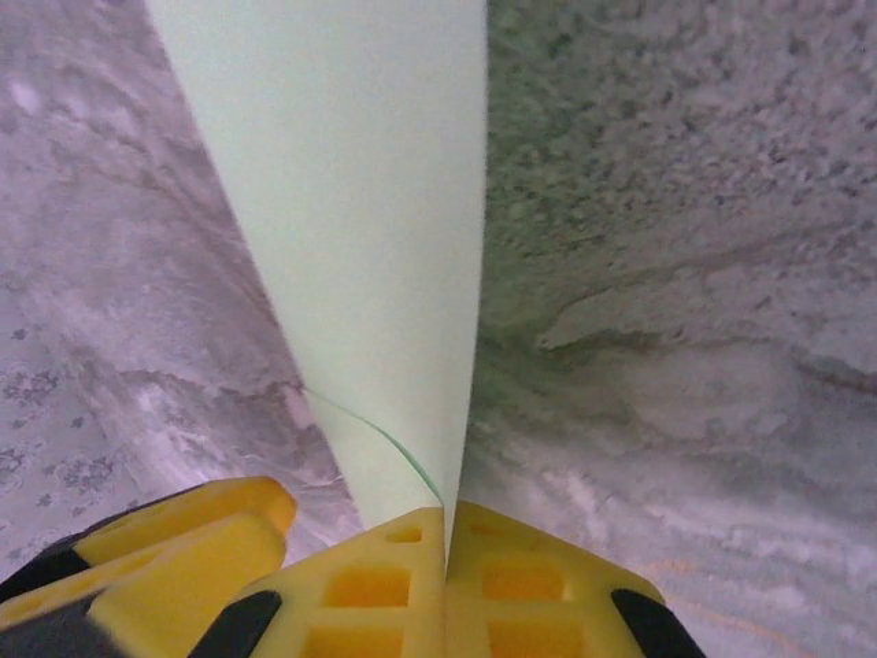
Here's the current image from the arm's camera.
Along the tool's pointing axis, how far past the tip is the pale green paper sheet @ (339, 110) (meters)?
0.036 m.
Does the pale green paper sheet @ (339, 110) appear on the left or right relative to the tool tip?
Left.
Estimate the vertical offset, in the gripper frame, from the end-effector axis to the pale green paper sheet @ (339, 110). (in meters)
Up 0.067 m.
